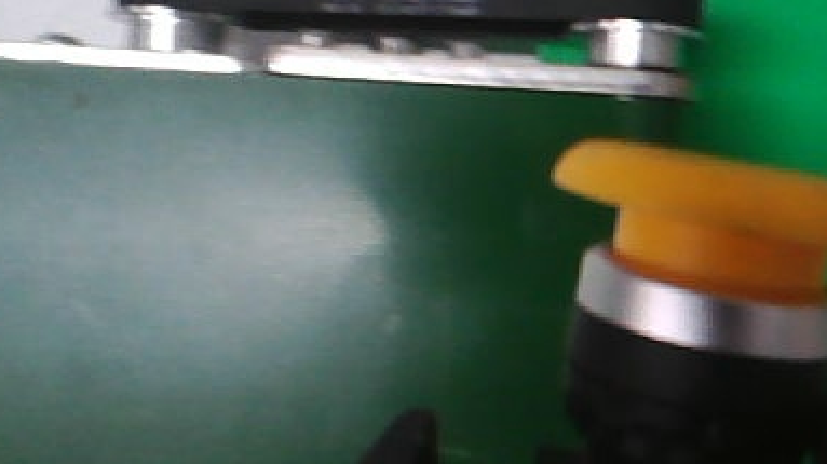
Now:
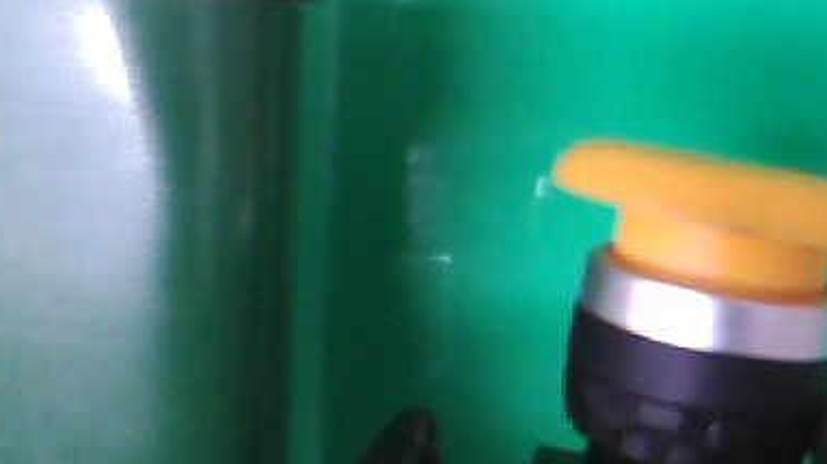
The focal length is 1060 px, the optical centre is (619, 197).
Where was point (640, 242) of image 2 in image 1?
moved
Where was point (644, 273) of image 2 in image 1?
moved
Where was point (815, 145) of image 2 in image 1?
out of view
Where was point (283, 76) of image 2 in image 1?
[675, 149]
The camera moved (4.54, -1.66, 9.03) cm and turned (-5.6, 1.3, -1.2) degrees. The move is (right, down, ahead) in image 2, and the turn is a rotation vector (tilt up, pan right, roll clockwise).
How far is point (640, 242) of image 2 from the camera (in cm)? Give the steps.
In image 1: it moved, so can't triangulate
Depth by eye ~ 11.7 cm
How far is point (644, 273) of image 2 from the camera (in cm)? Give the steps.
In image 1: it moved, so can't triangulate
Depth by eye ~ 11.4 cm
